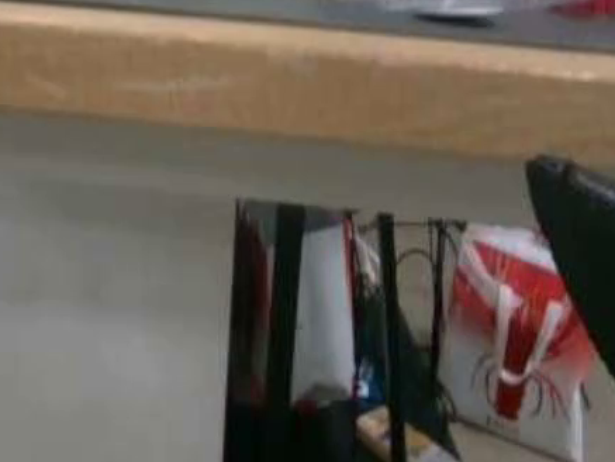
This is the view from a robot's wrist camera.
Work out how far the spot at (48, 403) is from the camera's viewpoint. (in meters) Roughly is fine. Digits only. 0.95
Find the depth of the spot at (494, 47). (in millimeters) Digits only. 226
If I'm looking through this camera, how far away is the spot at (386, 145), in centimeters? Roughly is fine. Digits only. 21
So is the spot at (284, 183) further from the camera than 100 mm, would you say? Yes.
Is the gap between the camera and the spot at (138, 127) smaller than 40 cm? Yes.
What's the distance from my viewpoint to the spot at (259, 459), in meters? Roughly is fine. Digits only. 1.15
